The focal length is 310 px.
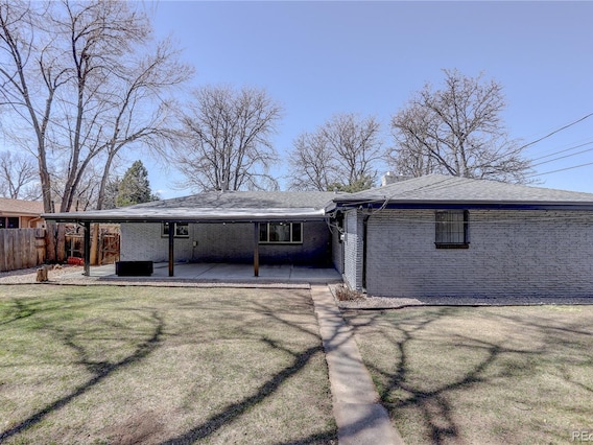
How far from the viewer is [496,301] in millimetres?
7803

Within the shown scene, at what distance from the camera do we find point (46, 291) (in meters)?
8.83

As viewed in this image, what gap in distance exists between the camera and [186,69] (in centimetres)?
1966

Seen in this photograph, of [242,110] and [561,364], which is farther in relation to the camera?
[242,110]

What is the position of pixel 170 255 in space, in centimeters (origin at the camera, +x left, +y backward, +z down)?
(446, -1125, 117)

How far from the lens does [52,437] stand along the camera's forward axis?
107 inches

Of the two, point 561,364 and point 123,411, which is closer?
point 123,411

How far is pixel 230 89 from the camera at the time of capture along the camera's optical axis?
30275 mm

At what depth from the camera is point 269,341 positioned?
5066 mm

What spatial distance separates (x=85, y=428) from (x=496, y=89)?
29.6 m

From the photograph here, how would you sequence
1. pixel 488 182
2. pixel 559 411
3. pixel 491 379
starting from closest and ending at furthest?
1. pixel 559 411
2. pixel 491 379
3. pixel 488 182

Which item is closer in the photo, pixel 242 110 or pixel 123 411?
pixel 123 411

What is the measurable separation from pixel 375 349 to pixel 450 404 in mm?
1644

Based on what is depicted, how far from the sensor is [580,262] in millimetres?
8355

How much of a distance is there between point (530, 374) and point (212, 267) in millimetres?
11486

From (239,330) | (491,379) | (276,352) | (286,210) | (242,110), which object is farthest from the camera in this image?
(242,110)

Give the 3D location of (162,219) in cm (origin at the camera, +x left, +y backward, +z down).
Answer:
(466, -1104, -9)

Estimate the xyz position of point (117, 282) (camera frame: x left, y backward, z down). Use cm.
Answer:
(574, -1023, 193)

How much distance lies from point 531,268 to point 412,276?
332cm

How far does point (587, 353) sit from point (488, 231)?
14.4 ft

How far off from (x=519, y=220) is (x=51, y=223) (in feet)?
61.9

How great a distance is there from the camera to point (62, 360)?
14.0ft

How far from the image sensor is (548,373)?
3791mm
